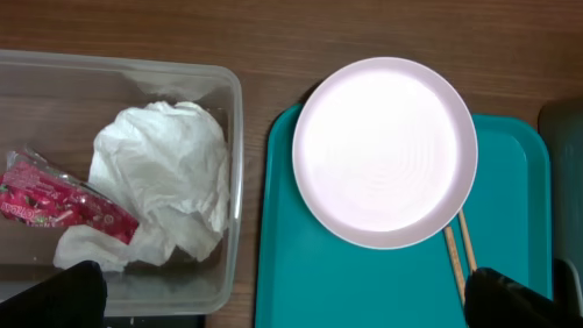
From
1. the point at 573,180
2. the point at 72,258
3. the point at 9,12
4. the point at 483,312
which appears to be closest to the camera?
the point at 483,312

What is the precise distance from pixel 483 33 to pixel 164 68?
36.6 cm

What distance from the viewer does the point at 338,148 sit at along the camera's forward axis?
384mm

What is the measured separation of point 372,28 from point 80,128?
1.059 ft

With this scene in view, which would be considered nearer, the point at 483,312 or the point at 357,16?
the point at 483,312

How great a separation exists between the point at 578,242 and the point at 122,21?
51.7 cm

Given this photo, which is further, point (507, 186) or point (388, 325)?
point (507, 186)

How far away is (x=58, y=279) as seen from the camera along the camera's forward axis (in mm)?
79

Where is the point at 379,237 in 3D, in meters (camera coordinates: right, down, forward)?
(0.088, 0.073, 0.379)

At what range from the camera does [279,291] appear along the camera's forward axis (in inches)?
14.68

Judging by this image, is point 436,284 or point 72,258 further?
point 436,284

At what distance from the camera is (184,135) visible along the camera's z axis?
1.161ft

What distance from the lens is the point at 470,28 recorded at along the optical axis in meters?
0.43

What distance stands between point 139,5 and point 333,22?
0.676 feet

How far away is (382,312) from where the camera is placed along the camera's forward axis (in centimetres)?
38.5

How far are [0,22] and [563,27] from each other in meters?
0.63

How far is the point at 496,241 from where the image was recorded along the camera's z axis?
1.342 ft

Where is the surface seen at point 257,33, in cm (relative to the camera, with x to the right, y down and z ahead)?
(-3.6, -13.9, 39.7)

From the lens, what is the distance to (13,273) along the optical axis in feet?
1.12

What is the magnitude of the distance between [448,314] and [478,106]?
9.01 inches

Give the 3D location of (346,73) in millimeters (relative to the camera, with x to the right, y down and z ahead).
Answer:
(54, -89, 370)

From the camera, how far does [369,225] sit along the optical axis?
0.38 meters

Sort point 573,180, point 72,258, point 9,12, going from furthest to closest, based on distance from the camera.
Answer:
point 573,180
point 9,12
point 72,258
